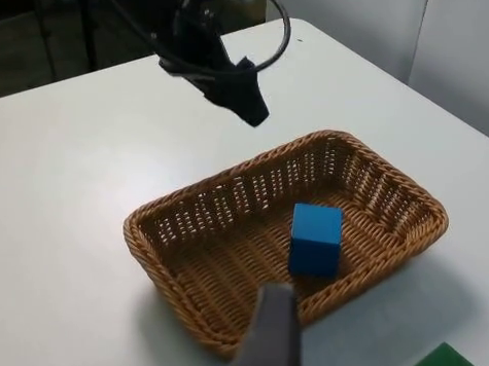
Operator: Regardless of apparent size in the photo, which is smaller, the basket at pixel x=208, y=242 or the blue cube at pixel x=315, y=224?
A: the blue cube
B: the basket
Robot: A
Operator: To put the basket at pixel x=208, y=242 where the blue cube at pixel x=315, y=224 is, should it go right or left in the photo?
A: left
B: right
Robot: B
